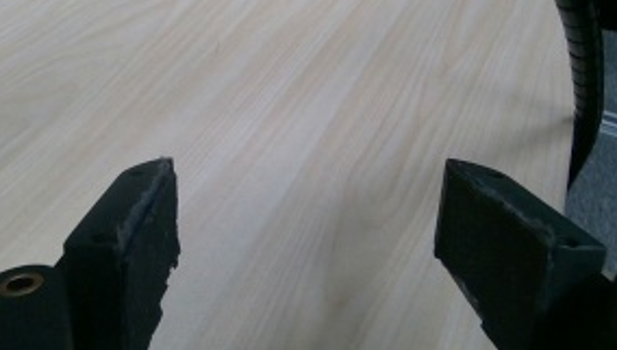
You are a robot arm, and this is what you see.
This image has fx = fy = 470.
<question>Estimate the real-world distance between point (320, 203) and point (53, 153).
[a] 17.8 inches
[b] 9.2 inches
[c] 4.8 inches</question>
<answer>c</answer>
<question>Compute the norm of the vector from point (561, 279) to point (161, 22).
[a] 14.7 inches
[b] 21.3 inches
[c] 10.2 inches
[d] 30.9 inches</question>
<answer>c</answer>
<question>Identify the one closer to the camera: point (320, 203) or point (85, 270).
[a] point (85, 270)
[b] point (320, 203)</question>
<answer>a</answer>
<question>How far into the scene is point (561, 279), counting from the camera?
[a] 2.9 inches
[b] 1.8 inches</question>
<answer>a</answer>
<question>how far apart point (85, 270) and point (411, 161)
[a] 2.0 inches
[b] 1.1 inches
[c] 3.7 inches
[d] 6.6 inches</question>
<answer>d</answer>
